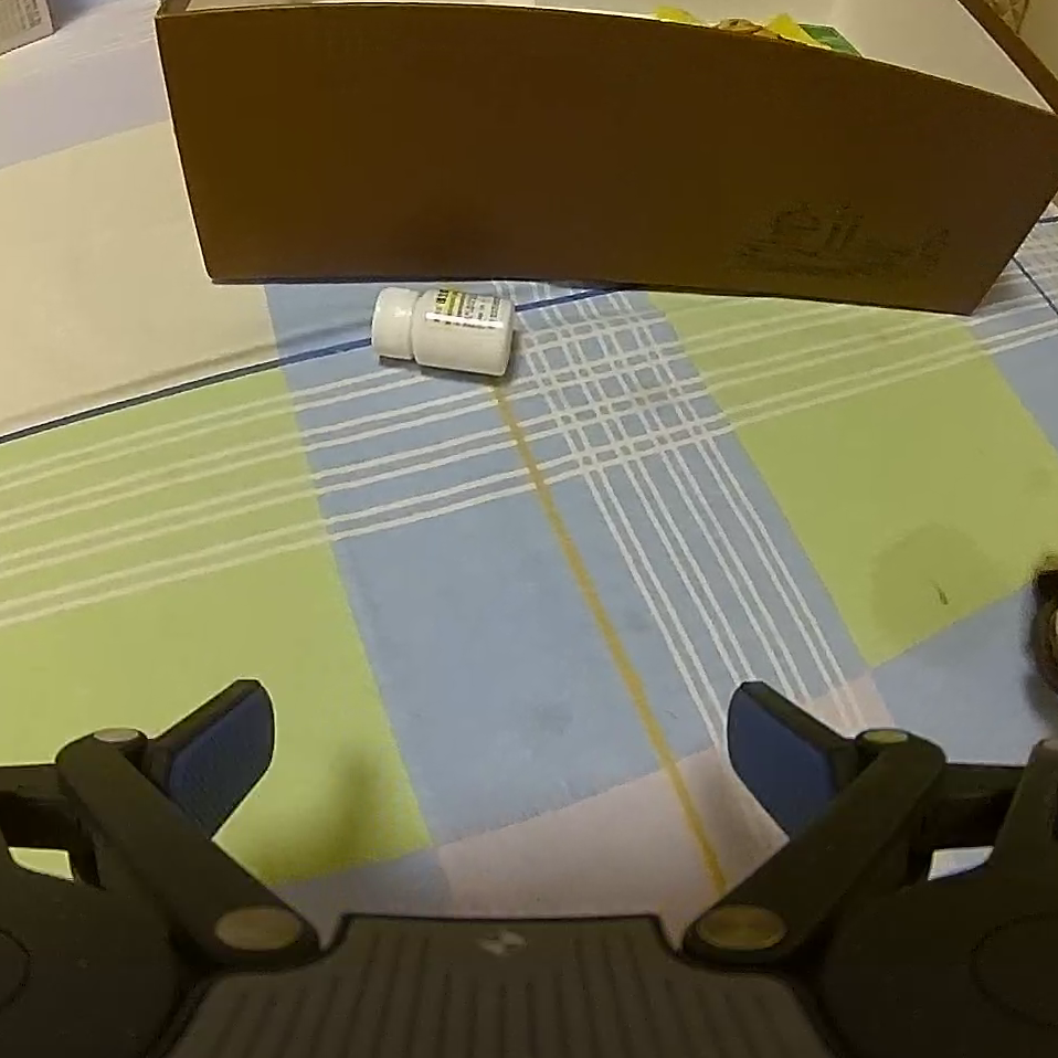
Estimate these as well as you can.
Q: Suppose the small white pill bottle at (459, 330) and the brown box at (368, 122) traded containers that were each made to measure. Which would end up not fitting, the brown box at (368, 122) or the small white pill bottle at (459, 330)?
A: The brown box
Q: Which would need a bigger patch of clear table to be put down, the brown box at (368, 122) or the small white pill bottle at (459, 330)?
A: The brown box
